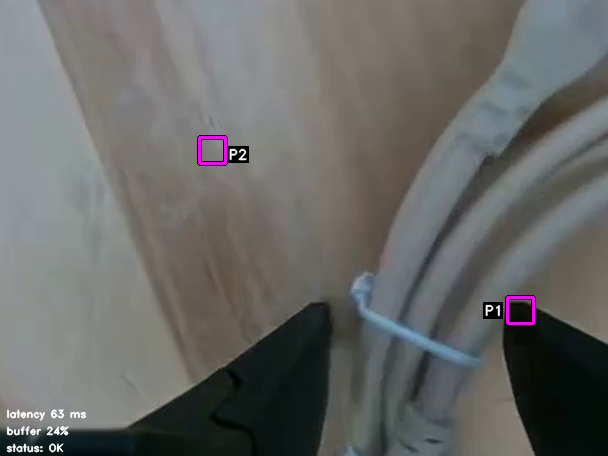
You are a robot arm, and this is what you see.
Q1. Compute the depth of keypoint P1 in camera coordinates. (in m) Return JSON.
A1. {"estimate_m": 0.096}

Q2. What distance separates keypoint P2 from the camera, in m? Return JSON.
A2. {"estimate_m": 0.104}

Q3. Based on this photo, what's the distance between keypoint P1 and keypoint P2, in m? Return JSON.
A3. {"estimate_m": 0.068}

